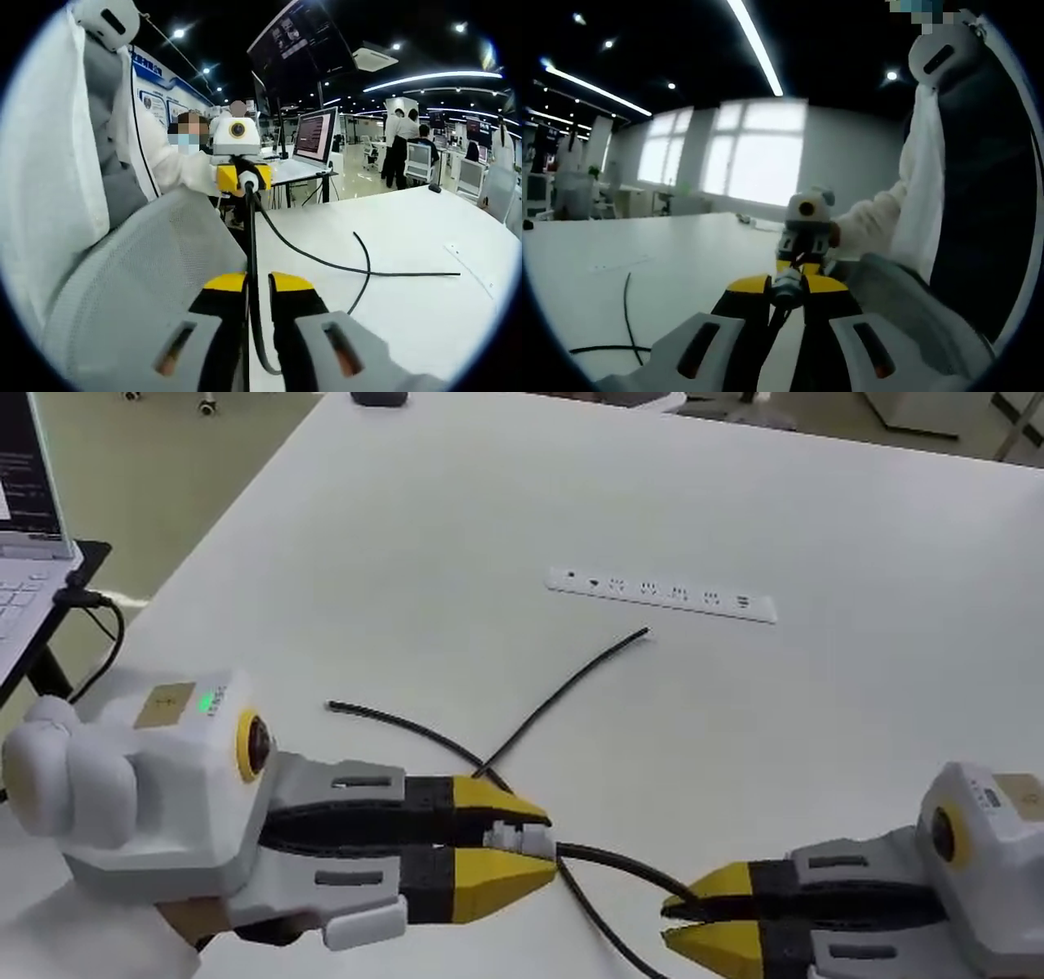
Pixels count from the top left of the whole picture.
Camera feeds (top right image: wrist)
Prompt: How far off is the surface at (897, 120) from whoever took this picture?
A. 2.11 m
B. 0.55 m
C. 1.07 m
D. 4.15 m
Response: A.

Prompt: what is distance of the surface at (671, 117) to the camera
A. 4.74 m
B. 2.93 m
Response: B.

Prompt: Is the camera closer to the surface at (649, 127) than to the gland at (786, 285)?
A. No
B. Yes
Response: A.

